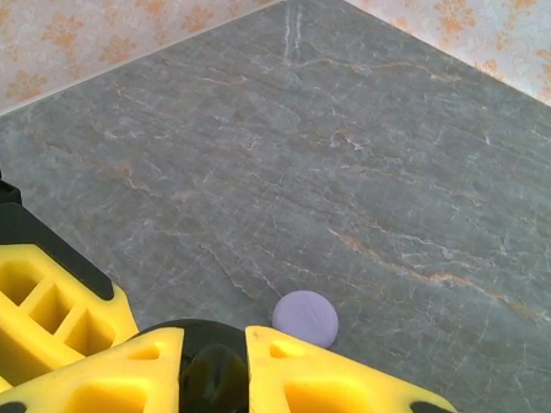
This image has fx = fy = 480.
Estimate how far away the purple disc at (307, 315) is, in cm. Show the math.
True size ≈ 4.7 cm
Edges: (277, 303), (338, 327)
Size in the image = √((338 - 277)² + (327 - 303)²) = 66 px
Distance from the camera = focal length × true size / size in the image = 480 × 4.7 / 66 = 34.2 cm
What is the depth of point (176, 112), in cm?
56.8
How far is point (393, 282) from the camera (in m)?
0.397
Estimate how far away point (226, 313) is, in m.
0.386
